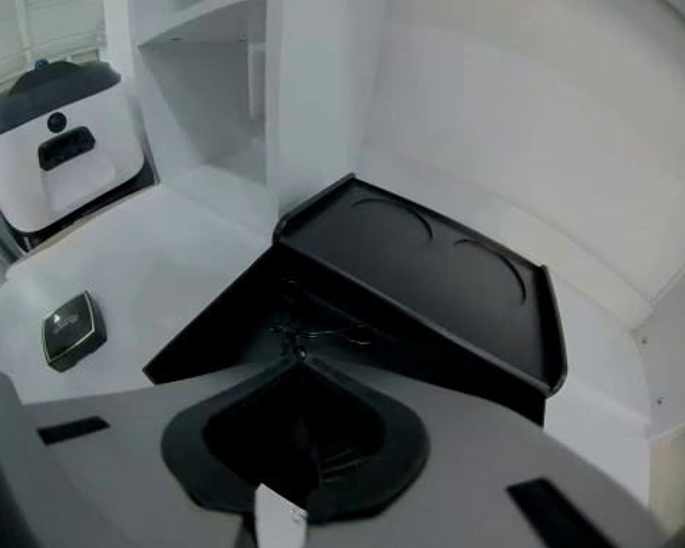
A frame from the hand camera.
Judging by depth only, is the point at <440, 106> nearer to the viewer than the point at <487, 192>? True or false?
=> true
Tell me the distance from the viewpoint to the point at <376, 202>. No need to be exact. Tell me briefly.
=> 0.22 metres, roughly.
So how far away from us is the point at <234, 71> in this picture? No need to be exact. Tell me briefly.
=> I'd estimate 0.28 metres.
depth of the point at <252, 373>
No need to be exact. Tell me briefly.
=> It's roughly 0.08 metres from the lens.
